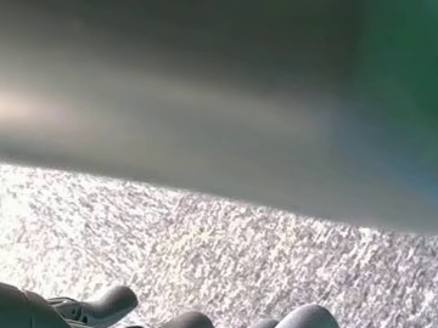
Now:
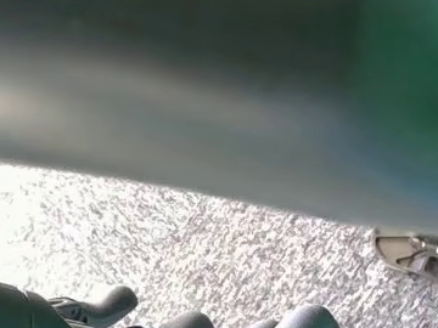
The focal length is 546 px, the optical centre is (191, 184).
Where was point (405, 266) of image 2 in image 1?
hidden
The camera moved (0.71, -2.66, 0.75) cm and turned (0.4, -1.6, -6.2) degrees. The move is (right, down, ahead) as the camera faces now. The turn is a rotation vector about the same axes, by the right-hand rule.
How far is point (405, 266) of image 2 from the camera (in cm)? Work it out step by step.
In image 1: hidden, so can't triangulate
Depth by eye ~ 70.1 cm
